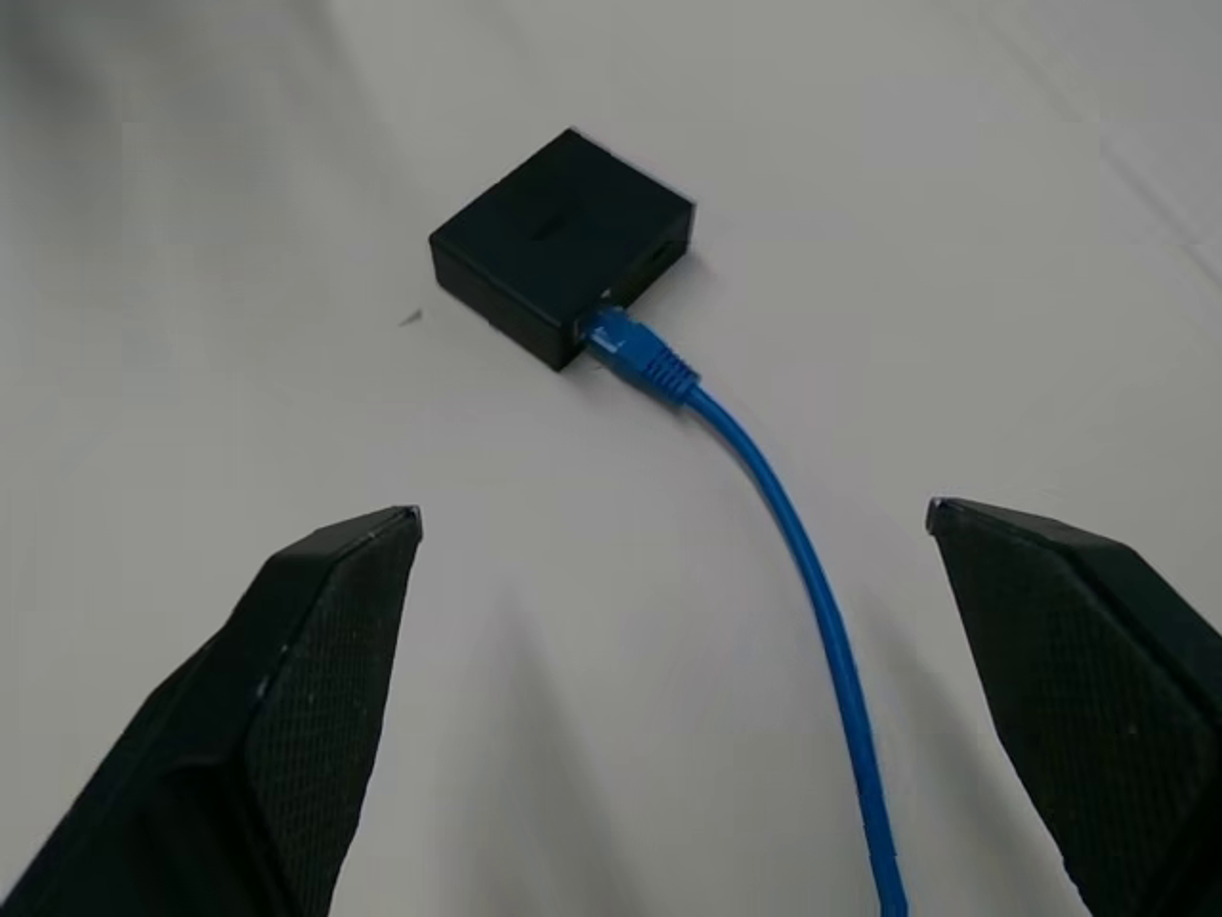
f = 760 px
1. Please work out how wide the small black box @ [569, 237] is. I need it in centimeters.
5.4cm
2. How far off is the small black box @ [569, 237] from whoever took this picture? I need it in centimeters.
18.3cm
